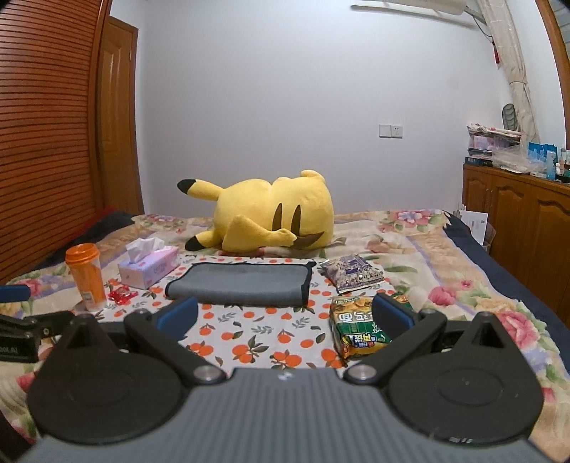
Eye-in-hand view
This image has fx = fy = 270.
sensor-to-point (454, 189) distance = 1.67 m.
straight-line distance point (229, 367) to point (454, 189) = 1.96 m.
depth offset point (263, 67) relative to point (181, 267) = 0.94 m.
